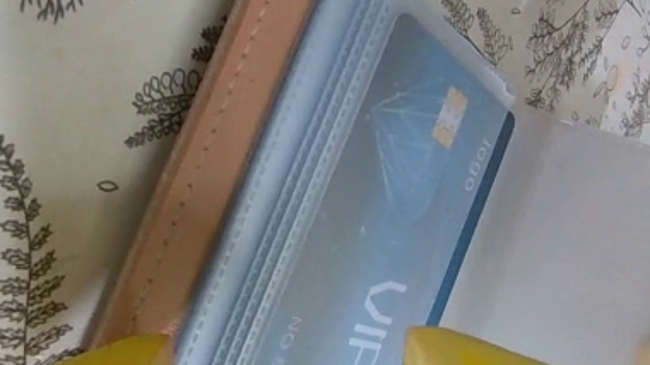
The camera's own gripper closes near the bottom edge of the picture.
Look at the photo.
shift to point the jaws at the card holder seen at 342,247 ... right 0.01 m, up 0.00 m
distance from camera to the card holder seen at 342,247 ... 0.11 m
